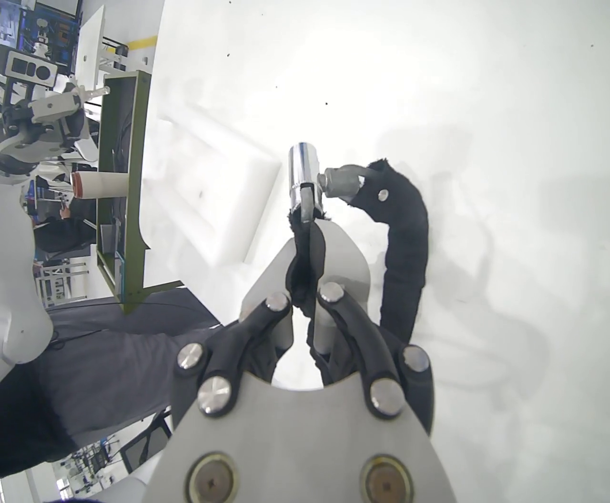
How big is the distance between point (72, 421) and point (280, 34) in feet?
3.026

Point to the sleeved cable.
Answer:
(405,248)

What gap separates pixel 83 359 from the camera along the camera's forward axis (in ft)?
1.899

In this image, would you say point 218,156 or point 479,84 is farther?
point 218,156

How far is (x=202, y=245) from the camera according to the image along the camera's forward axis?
12.13 inches

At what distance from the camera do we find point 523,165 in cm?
15.1

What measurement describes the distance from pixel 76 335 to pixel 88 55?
223.3 cm

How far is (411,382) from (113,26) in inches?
183.17

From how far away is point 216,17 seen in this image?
321mm

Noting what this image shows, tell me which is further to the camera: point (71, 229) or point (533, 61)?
point (71, 229)

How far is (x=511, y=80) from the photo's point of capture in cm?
14.8

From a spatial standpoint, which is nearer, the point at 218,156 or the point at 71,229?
the point at 218,156

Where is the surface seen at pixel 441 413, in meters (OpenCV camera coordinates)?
(0.125, 0.159, 0.201)

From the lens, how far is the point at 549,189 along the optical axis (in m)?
0.144

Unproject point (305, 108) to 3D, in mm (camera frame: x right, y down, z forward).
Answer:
(0, -146, 247)

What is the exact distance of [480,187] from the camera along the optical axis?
6.60 inches

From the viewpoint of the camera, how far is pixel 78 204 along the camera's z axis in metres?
2.046

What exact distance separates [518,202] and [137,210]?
791 millimetres
